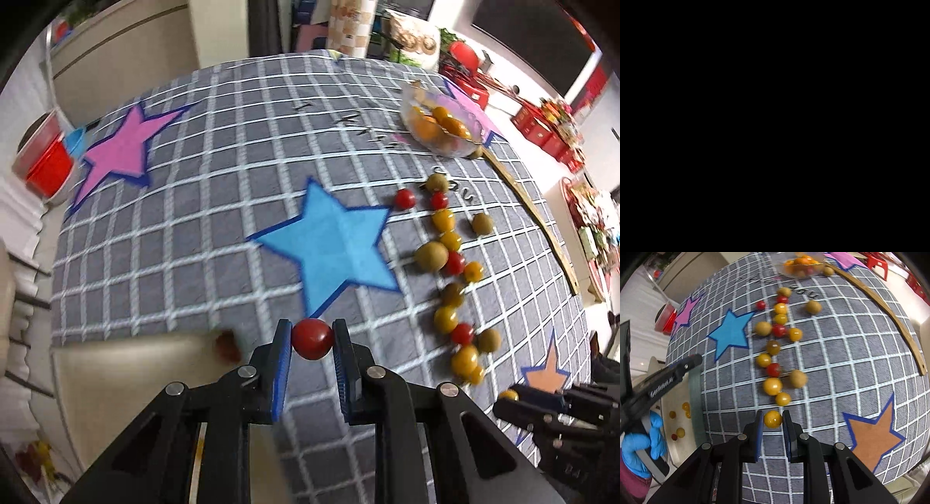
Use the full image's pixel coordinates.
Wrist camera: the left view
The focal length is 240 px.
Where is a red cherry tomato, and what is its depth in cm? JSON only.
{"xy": [312, 338], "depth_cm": 11.0}
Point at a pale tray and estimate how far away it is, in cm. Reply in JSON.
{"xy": [127, 372], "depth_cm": 14.2}
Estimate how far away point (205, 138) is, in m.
0.234
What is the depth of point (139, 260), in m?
0.178
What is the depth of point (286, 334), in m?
0.101
